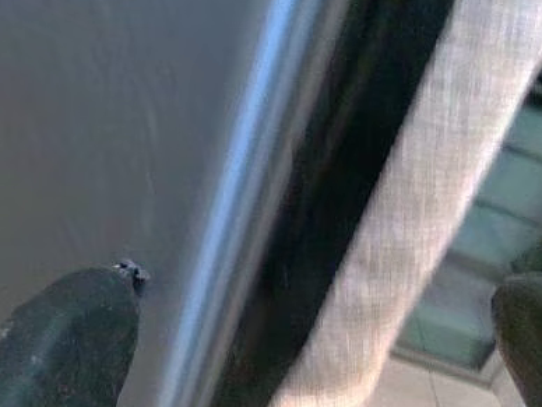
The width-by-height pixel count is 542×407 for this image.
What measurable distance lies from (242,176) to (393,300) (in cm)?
3.8

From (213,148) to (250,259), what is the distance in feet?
0.078

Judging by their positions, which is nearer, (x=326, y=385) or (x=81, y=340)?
(x=81, y=340)

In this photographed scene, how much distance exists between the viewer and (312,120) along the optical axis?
0.105m

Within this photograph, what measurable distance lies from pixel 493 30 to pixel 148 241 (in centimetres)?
7.7

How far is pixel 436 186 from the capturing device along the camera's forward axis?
101mm

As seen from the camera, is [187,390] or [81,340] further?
[187,390]

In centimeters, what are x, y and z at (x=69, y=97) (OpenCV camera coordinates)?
(-3.7, -2.0, 10.6)

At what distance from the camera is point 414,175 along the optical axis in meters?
0.101

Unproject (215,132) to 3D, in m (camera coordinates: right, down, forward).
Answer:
(-0.011, -0.014, 0.112)

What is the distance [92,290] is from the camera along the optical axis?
82mm

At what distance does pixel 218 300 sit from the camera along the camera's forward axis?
0.397ft

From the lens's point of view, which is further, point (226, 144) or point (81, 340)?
point (226, 144)

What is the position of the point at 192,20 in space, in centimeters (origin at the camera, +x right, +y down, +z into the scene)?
(-1.5, -3.3, 10.6)

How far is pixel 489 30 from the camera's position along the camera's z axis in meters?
0.093

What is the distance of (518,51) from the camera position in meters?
0.094

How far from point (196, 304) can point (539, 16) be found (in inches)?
3.34

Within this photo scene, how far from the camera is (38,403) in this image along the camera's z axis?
0.062 metres

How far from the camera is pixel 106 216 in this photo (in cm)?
11.7

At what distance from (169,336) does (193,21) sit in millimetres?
66
